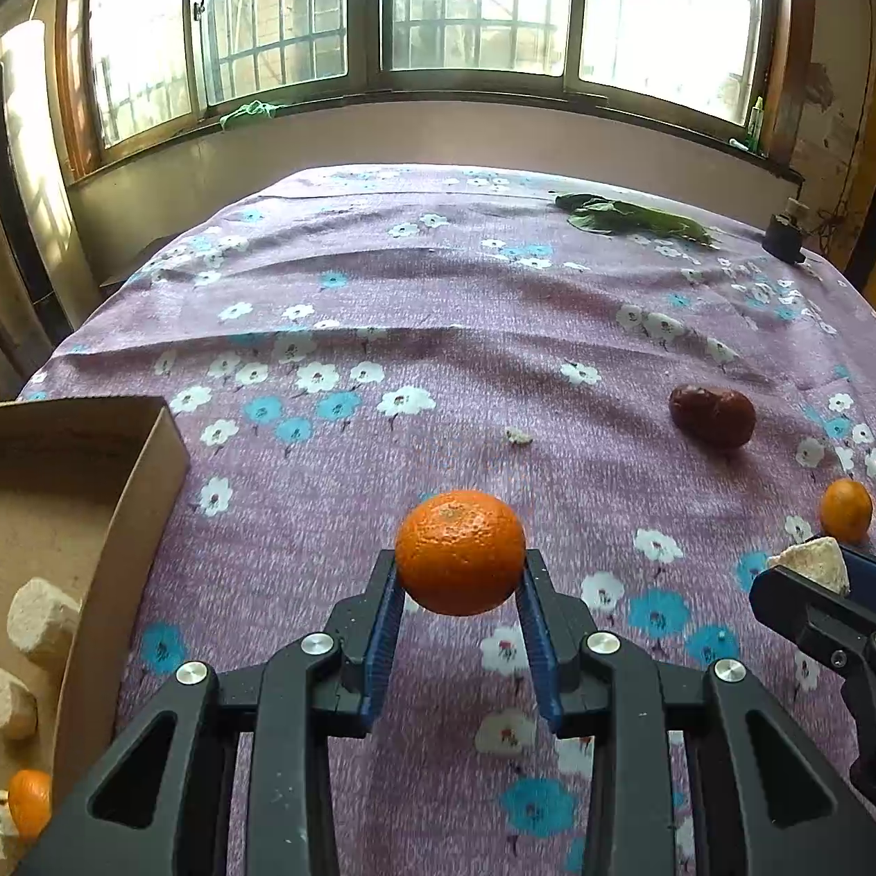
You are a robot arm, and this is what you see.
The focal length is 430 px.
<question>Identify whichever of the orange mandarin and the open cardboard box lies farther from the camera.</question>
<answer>The open cardboard box is more distant.</answer>
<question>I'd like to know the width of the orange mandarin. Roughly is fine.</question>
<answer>Maybe 0.03 m.</answer>
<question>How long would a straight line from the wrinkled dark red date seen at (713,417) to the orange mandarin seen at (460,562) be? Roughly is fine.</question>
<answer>About 0.15 m apart.</answer>
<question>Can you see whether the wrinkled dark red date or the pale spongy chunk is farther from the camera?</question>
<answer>The wrinkled dark red date is the more distant one.</answer>
